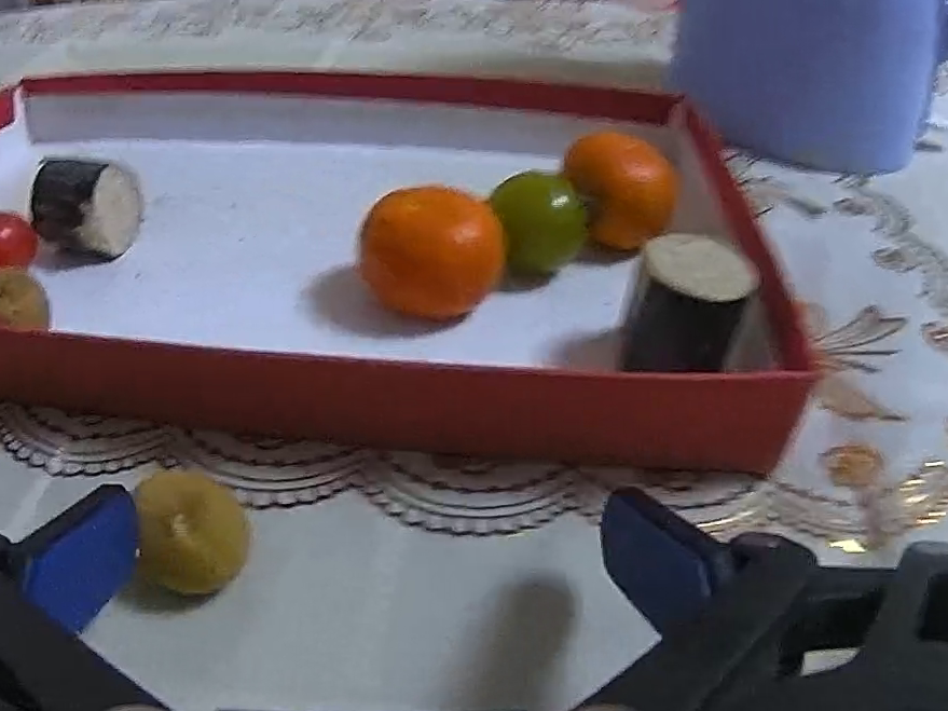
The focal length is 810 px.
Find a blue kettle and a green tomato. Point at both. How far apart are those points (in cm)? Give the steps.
Blue kettle: at (815, 31), depth ≈ 32.8 cm
Green tomato: at (540, 212), depth ≈ 25.1 cm
Difference across the image ≈ 18.8 cm
Depth difference = 32.8 − 25.1 = 7.7 cm
Distance = √(difference across the image² + depth difference²) = √(18.8² + 7.7²) = 20.3 cm
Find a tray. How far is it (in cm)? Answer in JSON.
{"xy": [234, 319], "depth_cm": 25.3}
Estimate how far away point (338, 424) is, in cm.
19.9
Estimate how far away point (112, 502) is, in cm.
12.1
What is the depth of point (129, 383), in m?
0.20
